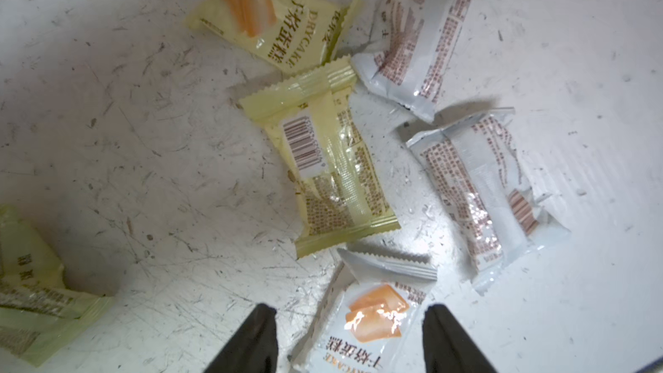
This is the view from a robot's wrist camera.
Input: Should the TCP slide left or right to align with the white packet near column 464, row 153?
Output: right
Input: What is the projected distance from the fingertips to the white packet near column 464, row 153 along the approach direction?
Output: 6.1 centimeters
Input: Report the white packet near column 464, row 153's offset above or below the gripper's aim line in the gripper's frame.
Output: up: 2.8 centimeters
